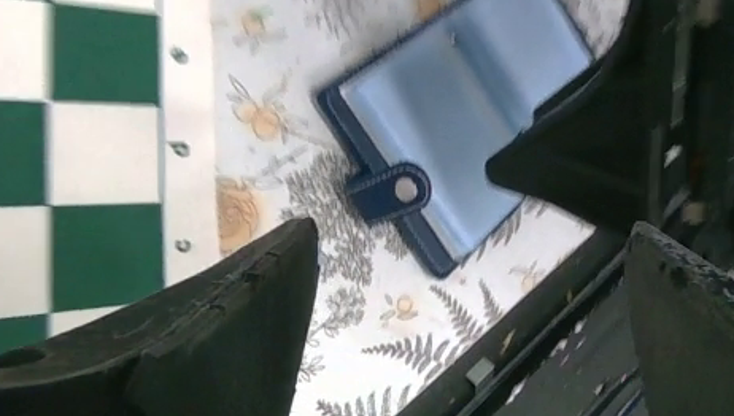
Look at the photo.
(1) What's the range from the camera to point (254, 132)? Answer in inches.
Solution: approximately 11.5 in
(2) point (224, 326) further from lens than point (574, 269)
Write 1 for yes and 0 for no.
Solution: 0
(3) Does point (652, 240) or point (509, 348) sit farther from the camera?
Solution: point (509, 348)
